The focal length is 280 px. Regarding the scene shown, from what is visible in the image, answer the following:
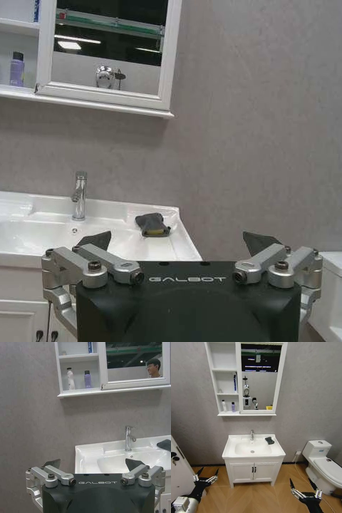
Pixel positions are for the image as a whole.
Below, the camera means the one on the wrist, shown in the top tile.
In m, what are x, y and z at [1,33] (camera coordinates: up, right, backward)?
(0.480, -0.593, -0.954)

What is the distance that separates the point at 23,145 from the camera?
102.7 centimetres

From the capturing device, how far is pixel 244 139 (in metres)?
1.13

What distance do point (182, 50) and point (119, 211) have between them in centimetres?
66.3

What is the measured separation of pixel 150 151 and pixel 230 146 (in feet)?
1.06

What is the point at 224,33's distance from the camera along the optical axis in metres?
1.07

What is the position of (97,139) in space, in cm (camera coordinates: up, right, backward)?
(11.8, -28.1, -105.9)

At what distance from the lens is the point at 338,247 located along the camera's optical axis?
1234 millimetres

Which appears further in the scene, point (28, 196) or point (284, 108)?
point (284, 108)

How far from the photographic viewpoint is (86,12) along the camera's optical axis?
0.93 meters

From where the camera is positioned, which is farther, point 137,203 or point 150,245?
point 137,203

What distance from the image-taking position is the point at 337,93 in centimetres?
114.7

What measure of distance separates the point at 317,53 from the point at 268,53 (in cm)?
20.1

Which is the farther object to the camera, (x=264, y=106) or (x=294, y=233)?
(x=294, y=233)

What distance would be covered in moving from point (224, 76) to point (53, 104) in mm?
653

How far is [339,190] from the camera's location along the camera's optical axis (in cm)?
120.2

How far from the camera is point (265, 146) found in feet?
3.74
